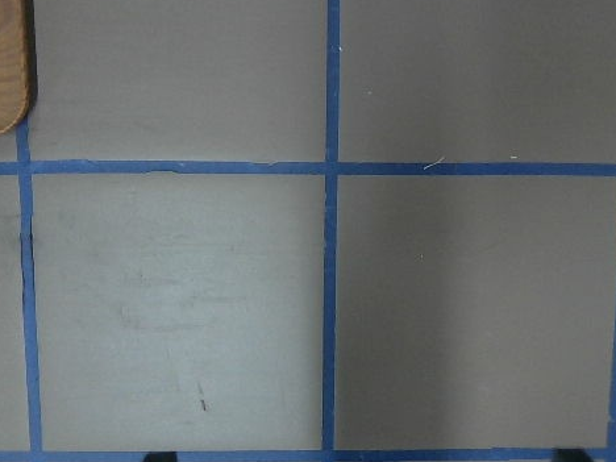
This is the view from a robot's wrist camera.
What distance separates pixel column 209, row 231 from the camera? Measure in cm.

48.7 cm

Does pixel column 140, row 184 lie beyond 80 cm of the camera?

Nope

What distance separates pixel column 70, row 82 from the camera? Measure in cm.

47.5 cm

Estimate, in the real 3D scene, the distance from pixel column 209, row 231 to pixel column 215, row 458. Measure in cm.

19.1 cm

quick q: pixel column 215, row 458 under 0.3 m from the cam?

Nope

